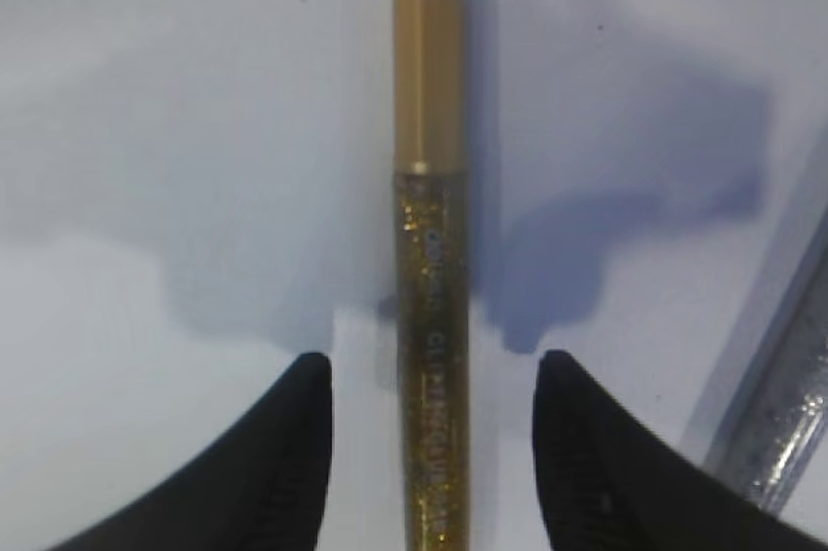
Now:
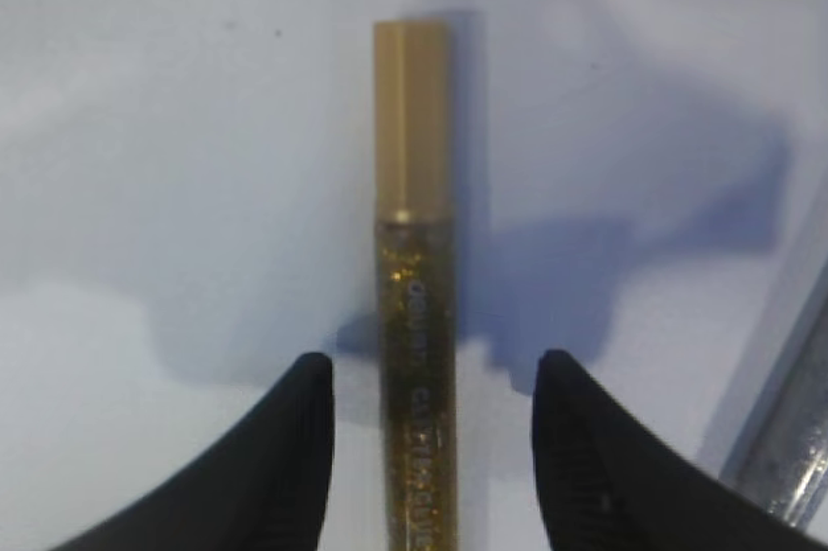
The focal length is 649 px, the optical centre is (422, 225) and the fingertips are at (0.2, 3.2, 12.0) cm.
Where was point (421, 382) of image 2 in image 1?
[437, 327]
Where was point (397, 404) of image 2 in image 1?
[414, 349]
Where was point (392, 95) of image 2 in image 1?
[410, 52]
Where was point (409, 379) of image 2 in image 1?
[425, 324]
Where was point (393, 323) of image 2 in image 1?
[411, 271]
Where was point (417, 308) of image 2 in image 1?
[433, 255]
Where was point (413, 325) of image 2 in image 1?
[429, 272]
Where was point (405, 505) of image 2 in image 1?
[421, 446]
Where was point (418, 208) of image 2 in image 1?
[434, 160]
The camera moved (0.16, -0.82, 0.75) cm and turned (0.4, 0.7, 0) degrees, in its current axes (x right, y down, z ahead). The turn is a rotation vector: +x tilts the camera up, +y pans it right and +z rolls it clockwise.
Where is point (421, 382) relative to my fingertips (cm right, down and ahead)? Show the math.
Same point in image 1: (437, 327)
Lens distortion: small
With the camera's turn undone = (437, 327) rotated by (-0.4, -0.7, 0) degrees = (429, 332)
Shift in y = 332 - 382 = -50 px
Pixels from centre = 332 - 225 = 107 px
Depth = (focal length * move down - pixels from centre * move ahead) / shift = (649 * (-0.82) - 107 * 0.75) / (-50) = (-532.18 - 80.25) / (-50) = -612.43 / (-50) = 12.2 cm
Right of the camera = (x - centre x) * depth / focal length = (421 - 422) * 12.2 / 649 = 0.0 cm
Down from the camera = (y - centre y) * depth / focal length = (382 - 225) * 12.2 / 649 = 3.0 cm
Offset = (right, down, depth) - fingertips = (0.0, 3.0, 12.2) - (0.2, 3.2, 12.0) = (-0.2, -0.2, 0.2) cm
Is that point where the fingertips would close? yes
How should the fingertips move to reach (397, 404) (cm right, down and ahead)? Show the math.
Same point in image 1: (414, 349)
Lens distortion: small
With the camera's turn undone = (414, 349) rotated by (-0.4, -0.7, 0) degrees = (406, 354)
Shift in y = 354 - 404 = -50 px
Pixels from centre = 354 - 225 = 129 px
Depth = (focal length * move down - pixels from centre * move ahead) / shift = (649 * (-0.82) - 129 * 0.75) / (-50) = (-532.18 - 96.75) / (-50) = -628.93 / (-50) = 12.6 cm
Right of the camera = (x - centre x) * depth / focal length = (397 - 422) * 12.6 / 649 = -0.5 cm
Down from the camera = (y - centre y) * depth / focal length = (404 - 225) * 12.6 / 649 = 3.5 cm
Offset = (right, down, depth) - fingertips = (-0.5, 3.5, 12.6) - (0.2, 3.2, 12.0) = (-0.7, 0.3, 0.6) cm
Is that point where the fingertips would close? yes
